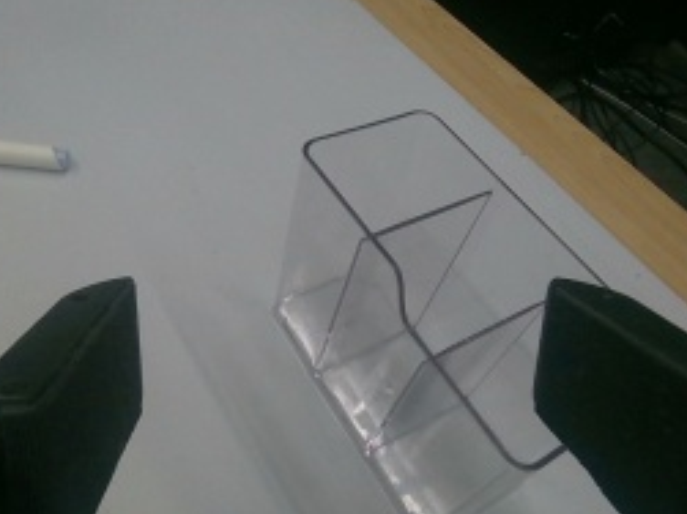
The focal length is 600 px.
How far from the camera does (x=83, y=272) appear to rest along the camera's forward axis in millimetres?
273

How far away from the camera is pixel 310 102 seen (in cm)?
39.8

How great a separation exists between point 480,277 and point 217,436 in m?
0.13

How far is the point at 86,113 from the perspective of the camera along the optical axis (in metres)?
0.34

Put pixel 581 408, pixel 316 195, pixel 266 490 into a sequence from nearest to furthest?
pixel 581 408, pixel 316 195, pixel 266 490

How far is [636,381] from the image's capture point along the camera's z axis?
0.268 feet

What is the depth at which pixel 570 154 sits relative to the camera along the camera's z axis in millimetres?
445

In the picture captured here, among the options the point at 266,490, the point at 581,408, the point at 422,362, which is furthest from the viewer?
the point at 266,490

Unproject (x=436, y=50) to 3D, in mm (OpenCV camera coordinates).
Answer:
(73, -167, 498)

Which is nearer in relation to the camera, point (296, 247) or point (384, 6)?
point (296, 247)

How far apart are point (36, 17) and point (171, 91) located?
11.8 centimetres

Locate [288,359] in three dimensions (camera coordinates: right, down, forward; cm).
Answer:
(-2.6, 4.8, 27.2)

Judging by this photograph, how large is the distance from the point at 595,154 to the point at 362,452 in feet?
1.02

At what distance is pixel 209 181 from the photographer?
33.2cm

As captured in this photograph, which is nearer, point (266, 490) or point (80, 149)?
point (266, 490)

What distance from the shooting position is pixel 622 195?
16.80 inches

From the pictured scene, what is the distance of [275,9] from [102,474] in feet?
1.46

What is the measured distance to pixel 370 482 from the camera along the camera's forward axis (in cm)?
24.5

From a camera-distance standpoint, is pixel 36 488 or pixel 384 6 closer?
pixel 36 488

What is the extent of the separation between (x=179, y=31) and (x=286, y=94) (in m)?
0.10

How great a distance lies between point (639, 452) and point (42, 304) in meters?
0.25

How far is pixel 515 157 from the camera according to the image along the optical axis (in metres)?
0.41

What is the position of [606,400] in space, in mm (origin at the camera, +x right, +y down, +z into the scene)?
(37, 20, 87)
